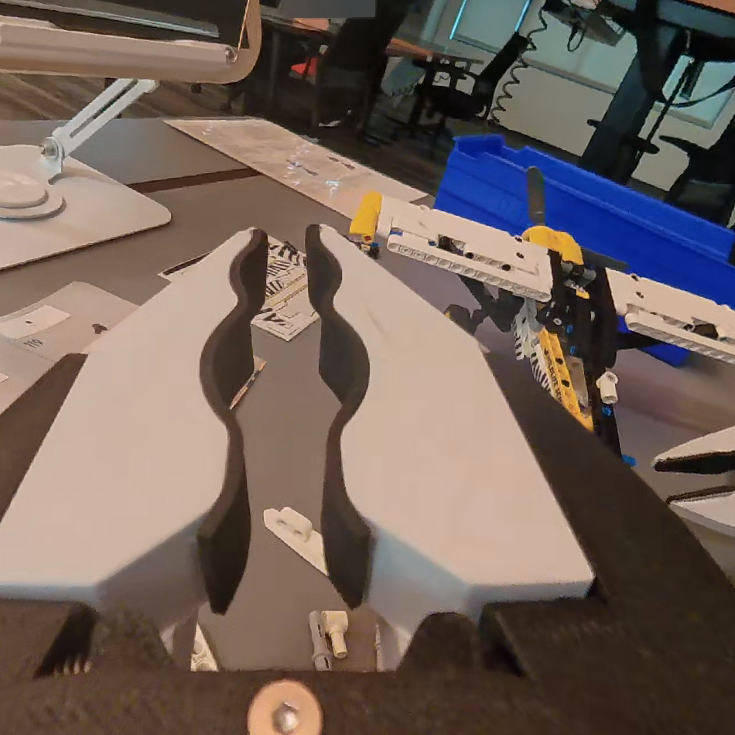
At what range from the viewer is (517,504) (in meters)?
0.078

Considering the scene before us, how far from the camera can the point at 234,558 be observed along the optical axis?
0.080m

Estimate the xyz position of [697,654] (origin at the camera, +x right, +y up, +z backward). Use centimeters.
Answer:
(3.0, -2.6, -6.7)

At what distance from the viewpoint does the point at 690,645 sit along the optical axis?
67 millimetres

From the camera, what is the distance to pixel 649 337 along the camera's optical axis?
426 millimetres

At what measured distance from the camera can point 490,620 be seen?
0.221 ft

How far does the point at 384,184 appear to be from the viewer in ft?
2.602

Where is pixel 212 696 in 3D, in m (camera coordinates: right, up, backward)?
(-0.013, -0.027, -0.054)

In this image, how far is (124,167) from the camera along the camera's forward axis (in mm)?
544

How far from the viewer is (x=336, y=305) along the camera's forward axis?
0.106 m

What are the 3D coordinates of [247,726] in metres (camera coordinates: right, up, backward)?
(-0.010, -0.028, -0.053)

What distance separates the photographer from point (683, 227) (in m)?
0.727
